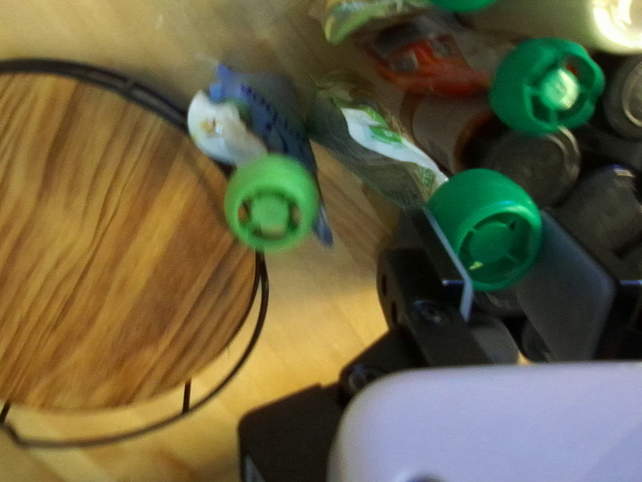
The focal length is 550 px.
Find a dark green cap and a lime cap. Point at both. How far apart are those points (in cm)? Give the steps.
Dark green cap: at (546, 90), depth: about 17.3 cm
Lime cap: at (483, 210), depth: about 14.2 cm
Offset in the image plane: about 5.0 cm
Depth offset = 17.3 - 14.2 = 3.1 cm
Total distance = sqrt(offset in the image plane^2 + depth offset^2) = sqrt(5.0^2 + 3.1^2) = 5.9 cm
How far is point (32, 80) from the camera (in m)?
0.276
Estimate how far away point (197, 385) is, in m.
0.395
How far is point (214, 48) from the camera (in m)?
0.301
